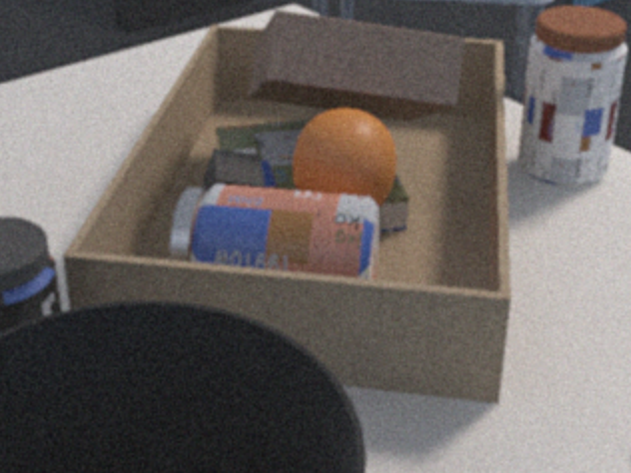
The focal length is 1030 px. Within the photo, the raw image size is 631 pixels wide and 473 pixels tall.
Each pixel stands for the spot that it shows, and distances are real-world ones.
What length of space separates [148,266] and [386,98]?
234 mm

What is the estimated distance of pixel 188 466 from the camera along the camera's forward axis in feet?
1.822

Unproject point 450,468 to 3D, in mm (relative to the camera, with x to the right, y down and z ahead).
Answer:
(72, 124, 575)

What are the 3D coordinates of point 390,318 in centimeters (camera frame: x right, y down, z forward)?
(4.2, 4.6, 59.6)

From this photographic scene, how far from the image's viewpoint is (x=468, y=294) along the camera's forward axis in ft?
1.904

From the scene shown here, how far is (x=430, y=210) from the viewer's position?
2.601 ft

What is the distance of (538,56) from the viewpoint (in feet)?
2.581

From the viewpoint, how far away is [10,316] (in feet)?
1.813

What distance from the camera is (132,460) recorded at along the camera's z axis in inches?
21.77

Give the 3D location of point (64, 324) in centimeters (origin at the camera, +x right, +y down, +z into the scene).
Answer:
(-12.1, 4.2, 49.8)

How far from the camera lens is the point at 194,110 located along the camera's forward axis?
0.867m

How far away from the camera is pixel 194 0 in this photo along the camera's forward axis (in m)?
2.885

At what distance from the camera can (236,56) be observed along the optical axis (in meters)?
0.931

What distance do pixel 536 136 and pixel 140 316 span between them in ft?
1.381
